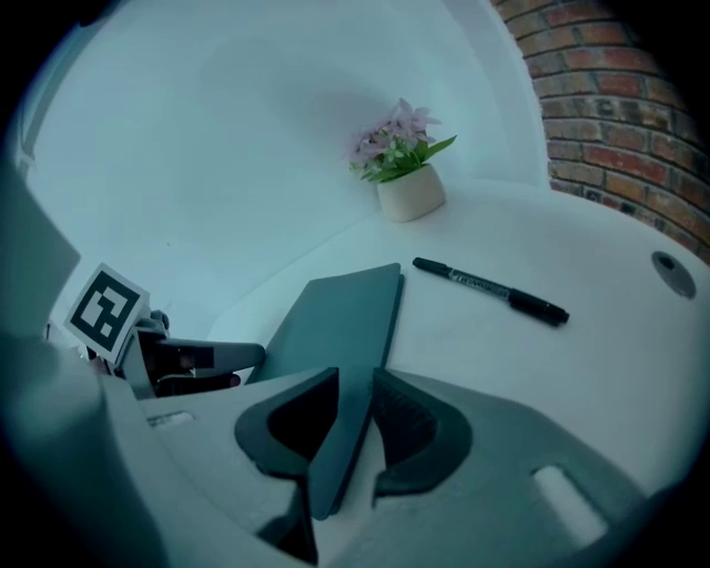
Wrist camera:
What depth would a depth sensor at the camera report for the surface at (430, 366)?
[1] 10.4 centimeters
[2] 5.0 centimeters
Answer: [1] 10.4 centimeters
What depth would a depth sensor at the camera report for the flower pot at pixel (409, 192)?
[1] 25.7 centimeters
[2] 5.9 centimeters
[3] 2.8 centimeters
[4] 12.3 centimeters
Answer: [1] 25.7 centimeters
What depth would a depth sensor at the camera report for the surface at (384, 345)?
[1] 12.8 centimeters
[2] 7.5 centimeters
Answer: [1] 12.8 centimeters
